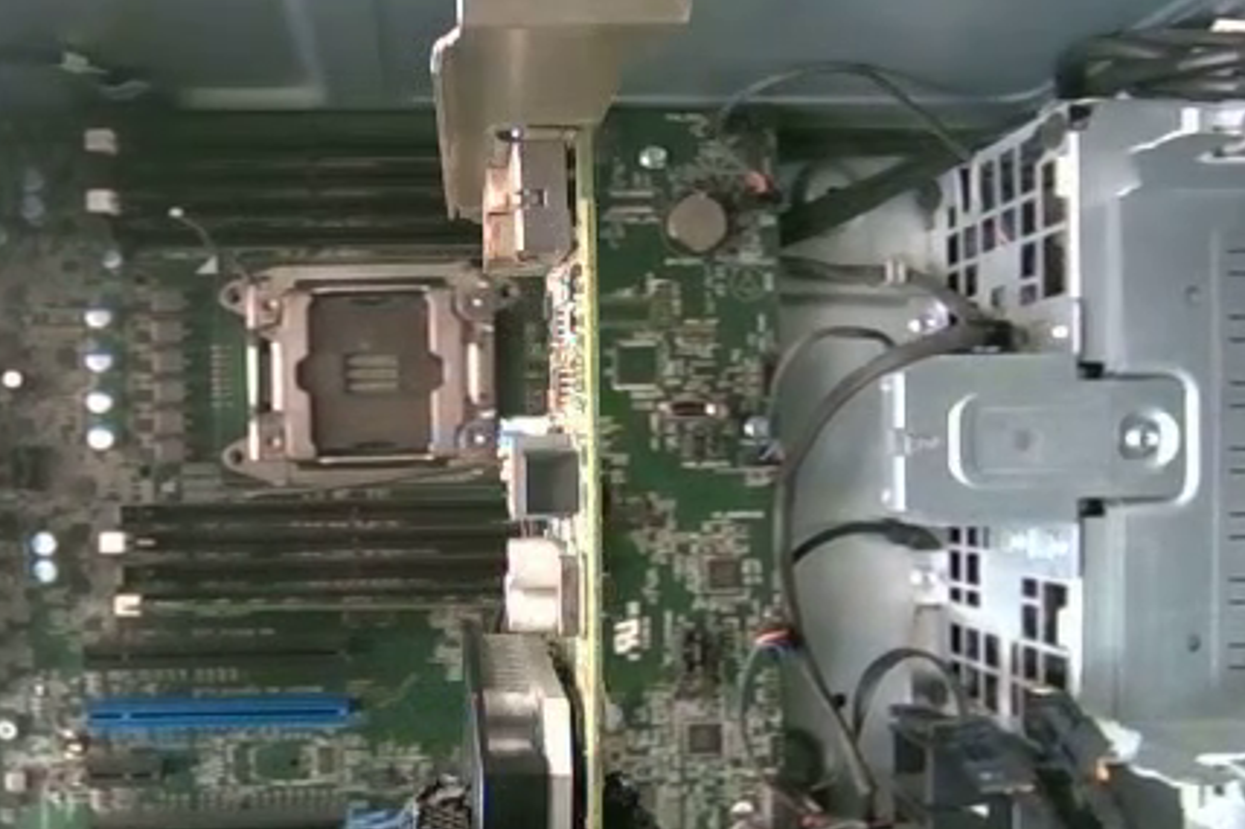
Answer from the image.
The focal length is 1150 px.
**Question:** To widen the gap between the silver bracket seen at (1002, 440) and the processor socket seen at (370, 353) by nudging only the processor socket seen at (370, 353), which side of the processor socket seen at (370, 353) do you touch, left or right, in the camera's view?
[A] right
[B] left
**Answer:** A

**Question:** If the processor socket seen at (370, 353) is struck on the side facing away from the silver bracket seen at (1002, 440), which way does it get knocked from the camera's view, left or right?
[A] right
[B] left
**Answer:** A

